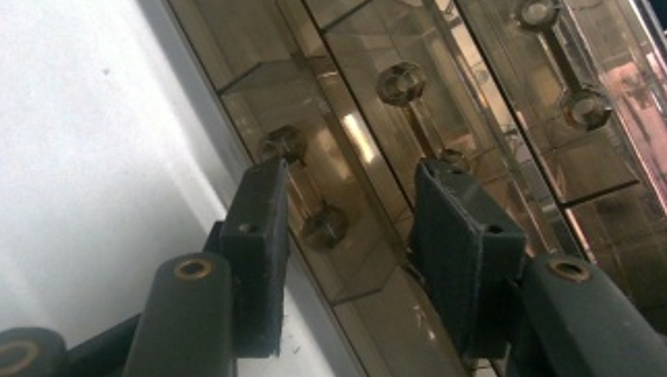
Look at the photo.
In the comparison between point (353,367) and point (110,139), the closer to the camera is point (110,139).
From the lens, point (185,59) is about 5.2 in away.
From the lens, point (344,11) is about 4.1 in away.
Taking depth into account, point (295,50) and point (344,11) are 0.6 in apart.
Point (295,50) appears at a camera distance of 4.3 in.
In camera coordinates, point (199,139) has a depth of 4.9 in.
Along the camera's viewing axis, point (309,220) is 4.5 in out.
